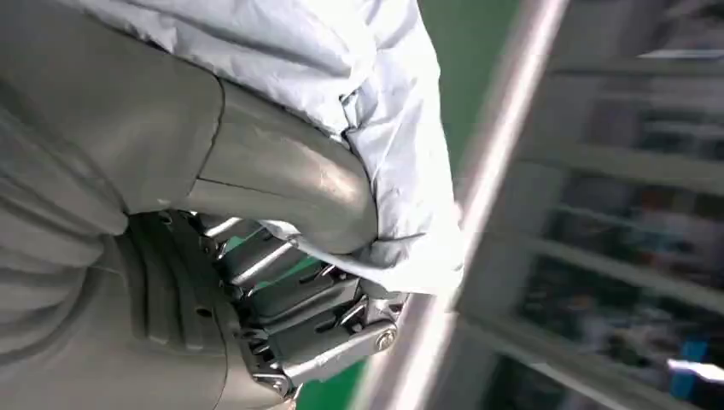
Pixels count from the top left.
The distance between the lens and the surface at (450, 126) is 599 millimeters.
